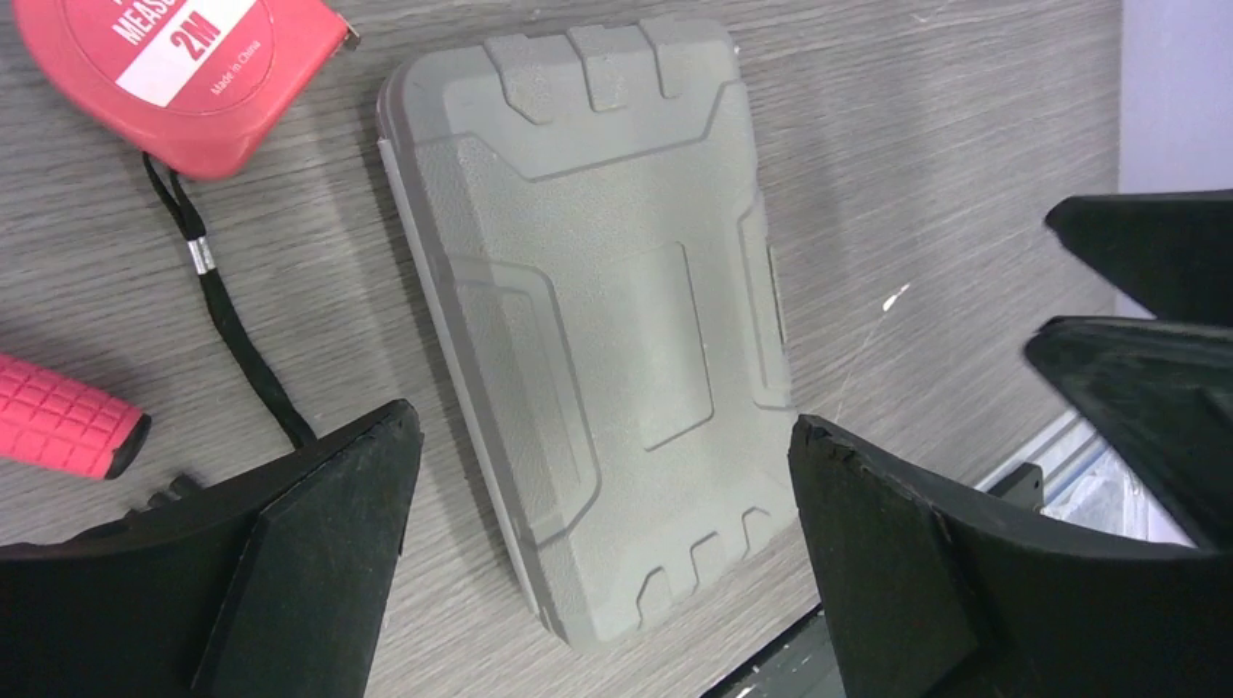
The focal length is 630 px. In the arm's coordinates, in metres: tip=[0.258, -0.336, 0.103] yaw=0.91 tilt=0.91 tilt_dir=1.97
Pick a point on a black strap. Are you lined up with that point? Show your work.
Black strap: at (263, 381)
Going straight down, the gripper lands at: (525, 398)
Offset right in the picture ≈ -0.066 m
Offset up in the picture ≈ 0.005 m
Picture right, in the arm's axes = (cos(yaw), sin(yaw)) = (cos(0.91), sin(0.91)) = (0.614, 0.790)
Picture up, in the arm's axes = (-sin(yaw), cos(yaw)) = (-0.790, 0.614)
Move = offset right × picture right + offset up × picture up = -0.066 × (0.614, 0.790) + 0.005 × (-0.790, 0.614) = (-0.044, -0.049) m
New position = tip + move = (0.258, -0.336) + (-0.044, -0.049) = (0.214, -0.385) m
Distance to move = √((-0.044)² + (-0.049)²) = 0.066 m
Lined up (within 0.02 m)? 0.066 ≥ 0.02, so no
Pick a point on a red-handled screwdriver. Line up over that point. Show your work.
Red-handled screwdriver: at (74, 432)
Going straight down, the gripper lands at: (525, 398)
Offset right in the picture ≈ -0.107 m
Offset up in the picture ≈ -0.002 m
Picture right, in the arm's axes = (cos(yaw), sin(yaw)) = (cos(0.91), sin(0.91)) = (0.614, 0.790)
Picture up, in the arm's axes = (-sin(yaw), cos(yaw)) = (-0.790, 0.614)
Move = offset right × picture right + offset up × picture up = -0.107 × (0.614, 0.790) + (-0.002) × (-0.790, 0.614) = (-0.064, -0.086) m
New position = tip + move = (0.258, -0.336) + (-0.064, -0.086) = (0.194, -0.422) m
Distance to move = √((-0.064)² + (-0.086)²) = 0.107 m
Lined up already (within 0.02 m)? 0.107 ≥ 0.02, so no
